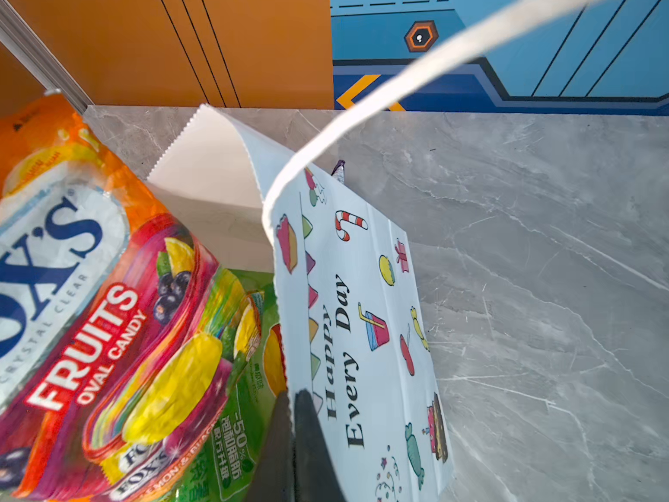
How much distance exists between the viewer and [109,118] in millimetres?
580

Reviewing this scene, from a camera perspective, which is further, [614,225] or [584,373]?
[614,225]

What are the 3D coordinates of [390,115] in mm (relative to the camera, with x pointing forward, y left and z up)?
(537, -95, 229)

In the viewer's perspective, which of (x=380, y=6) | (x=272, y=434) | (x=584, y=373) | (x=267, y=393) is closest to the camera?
(x=272, y=434)

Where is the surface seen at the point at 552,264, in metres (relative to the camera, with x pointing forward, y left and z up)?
(0.418, -0.273, -0.015)

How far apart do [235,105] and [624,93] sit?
65.4 cm

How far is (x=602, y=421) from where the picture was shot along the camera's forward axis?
35.0 centimetres

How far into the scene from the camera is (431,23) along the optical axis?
43.2 cm

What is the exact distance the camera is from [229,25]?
45.1 centimetres

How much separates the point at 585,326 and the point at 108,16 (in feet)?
2.73

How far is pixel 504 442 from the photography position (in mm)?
342

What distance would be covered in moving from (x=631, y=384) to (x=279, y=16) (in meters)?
0.62

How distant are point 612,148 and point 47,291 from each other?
656mm

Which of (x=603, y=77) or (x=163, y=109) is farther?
(x=163, y=109)

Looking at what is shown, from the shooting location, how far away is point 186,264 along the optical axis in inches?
4.55

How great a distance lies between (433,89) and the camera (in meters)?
0.52

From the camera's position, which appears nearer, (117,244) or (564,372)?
(117,244)

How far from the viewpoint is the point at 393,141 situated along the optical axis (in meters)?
0.51

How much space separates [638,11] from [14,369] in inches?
25.77

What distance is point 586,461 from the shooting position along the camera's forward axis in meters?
0.34

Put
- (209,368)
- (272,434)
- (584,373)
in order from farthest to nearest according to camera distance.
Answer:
(584,373), (209,368), (272,434)

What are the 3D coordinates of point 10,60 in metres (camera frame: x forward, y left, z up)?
(0.470, 0.634, 0.350)

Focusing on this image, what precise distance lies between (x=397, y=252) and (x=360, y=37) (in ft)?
1.25
